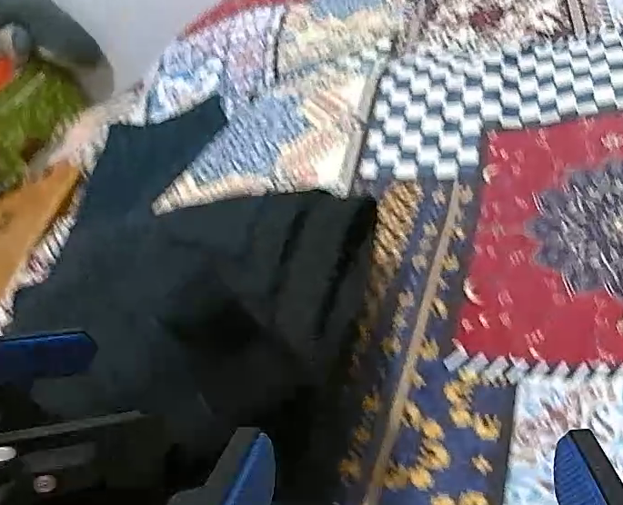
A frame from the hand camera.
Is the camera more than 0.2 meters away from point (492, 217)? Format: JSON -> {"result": true}
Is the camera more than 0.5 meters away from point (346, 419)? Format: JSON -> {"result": false}
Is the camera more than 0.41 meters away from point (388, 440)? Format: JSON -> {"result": false}
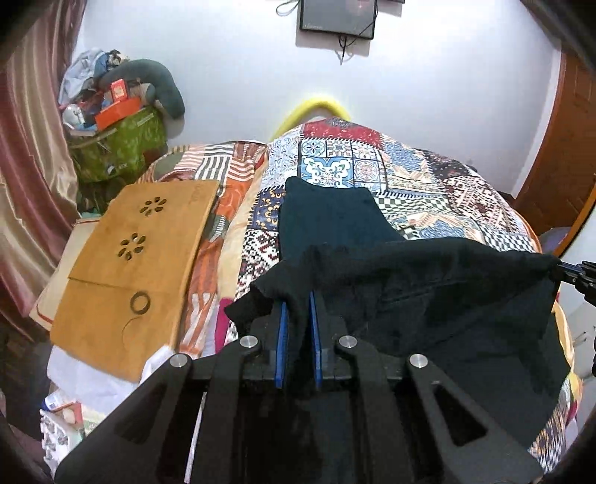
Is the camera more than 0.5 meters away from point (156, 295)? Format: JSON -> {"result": false}
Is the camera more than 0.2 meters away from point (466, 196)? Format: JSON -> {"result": true}
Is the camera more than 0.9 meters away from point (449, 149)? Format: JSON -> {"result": true}
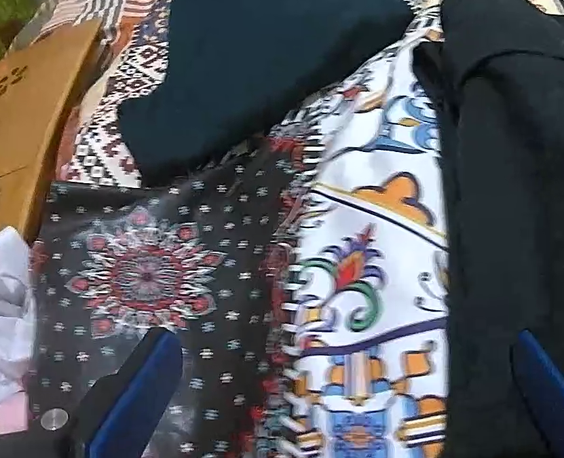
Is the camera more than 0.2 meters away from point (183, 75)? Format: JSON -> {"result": true}
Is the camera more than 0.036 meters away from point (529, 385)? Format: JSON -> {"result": true}
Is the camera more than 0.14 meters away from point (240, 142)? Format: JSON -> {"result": true}
